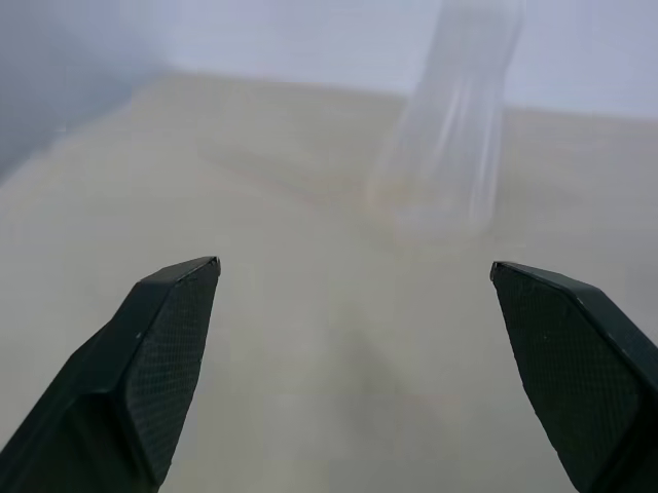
distance from camera to point [616, 454]? I need it in centimeters. Leave out the unit. 6.0
distance from camera to point [578, 387]? I need it in centimeters. Leave out the unit. 6.8
distance from camera to point [193, 269]? I need it in centimeters. Leave out the unit. 8.4
distance from camera to point [538, 380]? I need it in centimeters. Leave out the unit. 8.0
distance from camera to point [119, 471]? I need it in centimeters. Leave out the unit. 6.1
distance from camera to point [123, 397]? I need it in centimeters. Leave out the unit. 5.6
